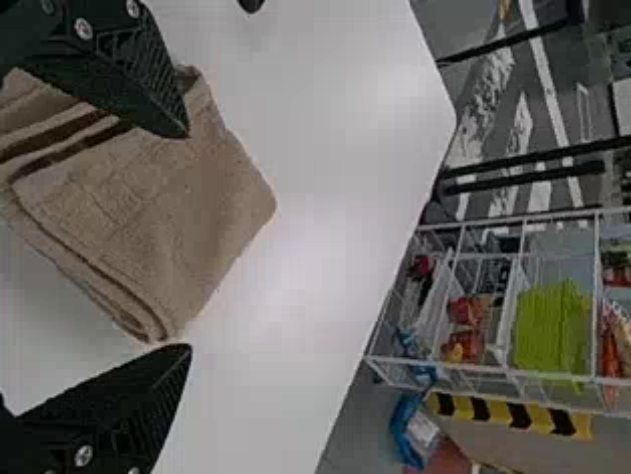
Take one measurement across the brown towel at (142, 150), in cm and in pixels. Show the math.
True span: about 16.8 cm
Edge pixels: (48, 255), (204, 82)
Span in pixels = sqrt((204 - 48)^2 + (255 - 82)^2) = 233 px
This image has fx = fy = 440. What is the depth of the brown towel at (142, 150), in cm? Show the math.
Depth = focal length * true span / span in pixels = 440 * 16.8 / 233 = 31.7 cm
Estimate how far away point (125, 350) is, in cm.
33.9
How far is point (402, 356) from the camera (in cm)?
185.8
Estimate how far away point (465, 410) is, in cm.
223.6
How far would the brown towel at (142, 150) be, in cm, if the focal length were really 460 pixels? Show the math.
Depth = focal length * true span / span in pixels = 460 * 16.8 / 233 = 33.2 cm
